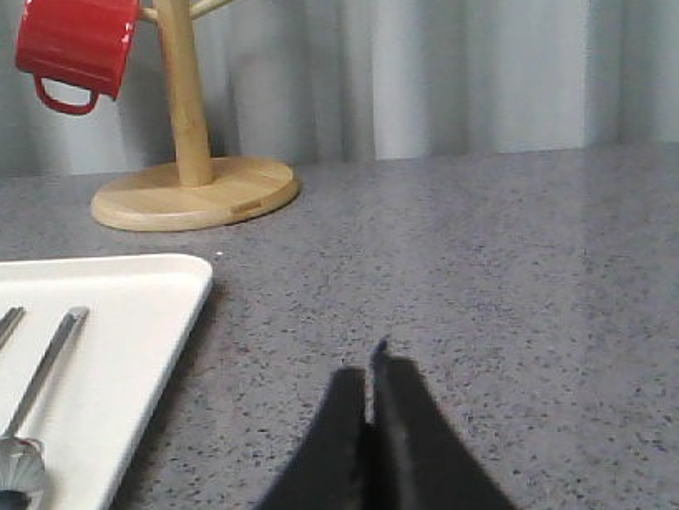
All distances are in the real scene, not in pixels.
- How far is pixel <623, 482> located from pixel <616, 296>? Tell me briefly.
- Around 14.8 centimeters, point to point.
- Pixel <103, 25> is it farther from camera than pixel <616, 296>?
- yes
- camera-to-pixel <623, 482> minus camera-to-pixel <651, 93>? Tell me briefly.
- Depth difference is -37.5 centimeters.
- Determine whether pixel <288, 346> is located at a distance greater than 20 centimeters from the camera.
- yes
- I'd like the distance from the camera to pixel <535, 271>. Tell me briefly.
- It's 44.4 centimeters away.
